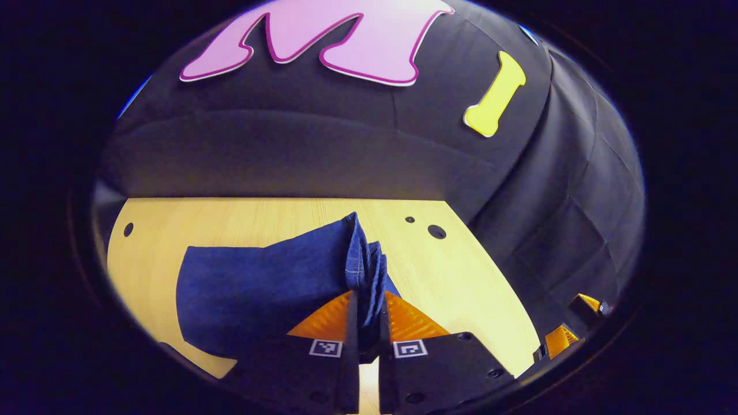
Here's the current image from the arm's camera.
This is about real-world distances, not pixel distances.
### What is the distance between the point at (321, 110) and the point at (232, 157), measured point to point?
About 6.5 inches

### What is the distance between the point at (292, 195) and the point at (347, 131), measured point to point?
About 7.9 inches

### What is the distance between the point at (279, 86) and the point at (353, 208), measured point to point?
About 12.3 inches

